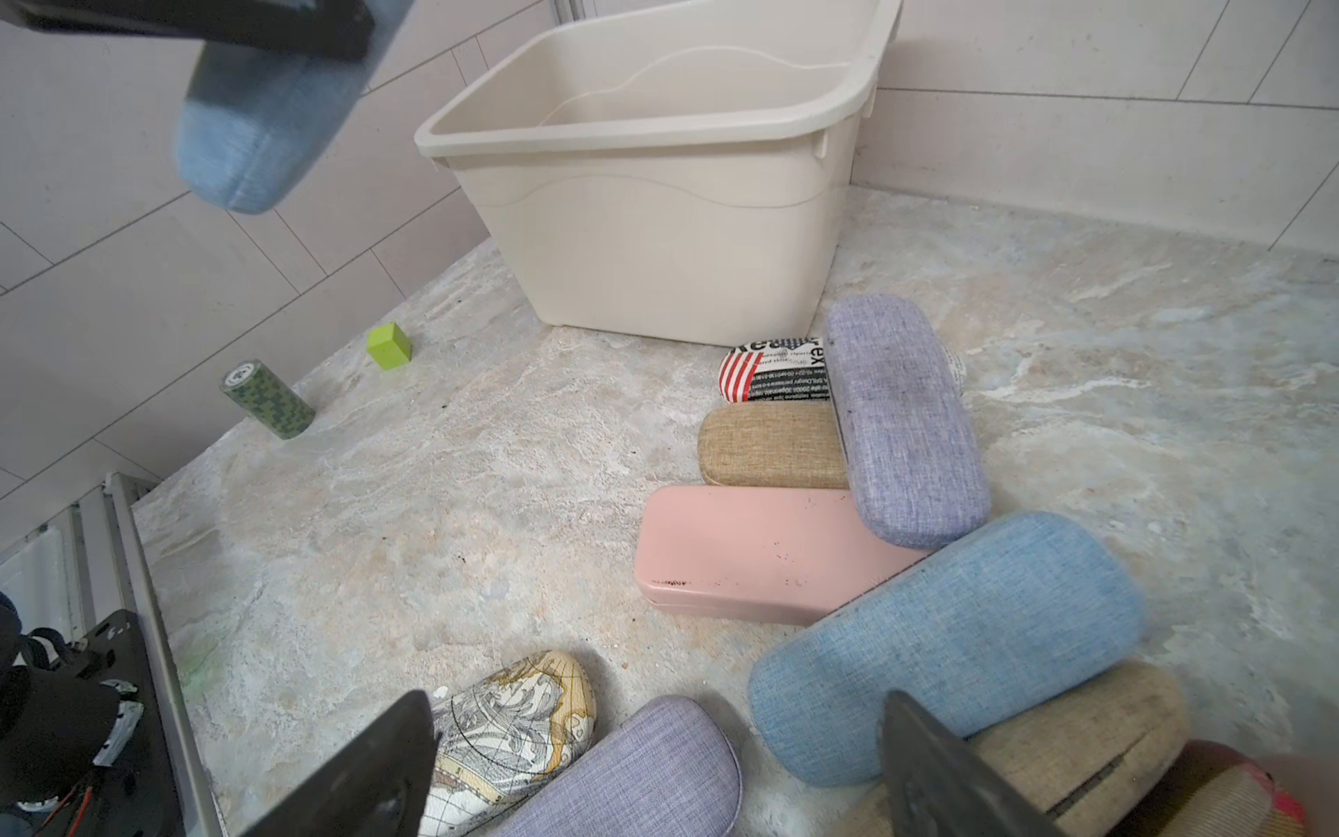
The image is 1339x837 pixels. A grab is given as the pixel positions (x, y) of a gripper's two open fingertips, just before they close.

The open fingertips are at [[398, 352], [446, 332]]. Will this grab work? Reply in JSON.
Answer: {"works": false, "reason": "finger_hits_object"}

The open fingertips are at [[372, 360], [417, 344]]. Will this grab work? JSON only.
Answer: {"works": true}

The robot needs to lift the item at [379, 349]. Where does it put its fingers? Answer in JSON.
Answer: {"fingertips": [[365, 365], [423, 344]]}

